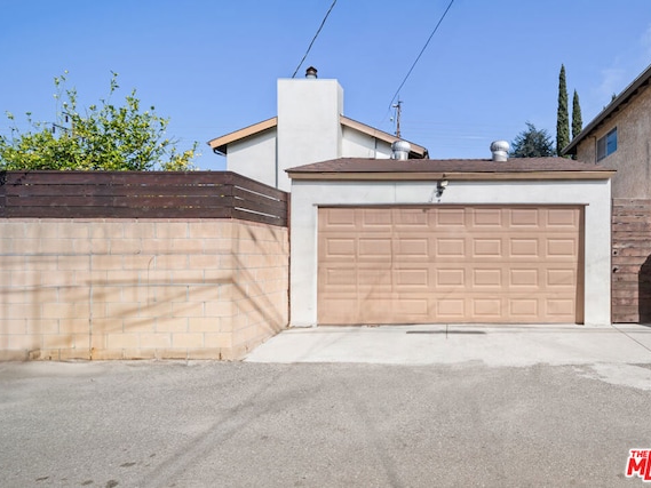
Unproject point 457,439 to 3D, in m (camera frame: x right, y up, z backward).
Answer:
(1.09, -1.62, -3.65)

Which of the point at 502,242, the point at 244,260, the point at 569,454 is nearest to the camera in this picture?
the point at 569,454

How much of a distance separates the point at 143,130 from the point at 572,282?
1129cm

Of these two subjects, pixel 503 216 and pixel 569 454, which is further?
pixel 503 216

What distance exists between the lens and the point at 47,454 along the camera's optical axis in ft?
11.2

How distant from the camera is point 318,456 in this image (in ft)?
11.0

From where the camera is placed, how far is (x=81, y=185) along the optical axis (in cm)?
609

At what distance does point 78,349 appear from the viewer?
6101mm

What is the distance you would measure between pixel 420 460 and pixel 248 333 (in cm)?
391

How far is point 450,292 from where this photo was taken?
8.52 metres

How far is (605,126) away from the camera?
15.8 m

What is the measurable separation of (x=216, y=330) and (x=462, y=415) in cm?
347

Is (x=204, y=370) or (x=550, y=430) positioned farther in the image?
(x=204, y=370)

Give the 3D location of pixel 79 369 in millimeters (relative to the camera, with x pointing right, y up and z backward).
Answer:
(-3270, -1672, -5732)

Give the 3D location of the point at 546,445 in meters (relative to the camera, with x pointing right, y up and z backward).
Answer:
(1.76, -1.61, -3.54)

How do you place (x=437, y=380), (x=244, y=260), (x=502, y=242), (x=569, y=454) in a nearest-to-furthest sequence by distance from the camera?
(x=569, y=454)
(x=437, y=380)
(x=244, y=260)
(x=502, y=242)

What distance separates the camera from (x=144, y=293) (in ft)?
20.1

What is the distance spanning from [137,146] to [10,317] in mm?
7343

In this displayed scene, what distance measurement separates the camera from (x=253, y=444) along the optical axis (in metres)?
3.59

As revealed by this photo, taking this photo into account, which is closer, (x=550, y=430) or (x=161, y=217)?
(x=550, y=430)

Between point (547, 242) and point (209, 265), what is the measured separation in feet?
20.8

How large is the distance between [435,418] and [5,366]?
569cm

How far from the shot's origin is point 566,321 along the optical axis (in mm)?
8462
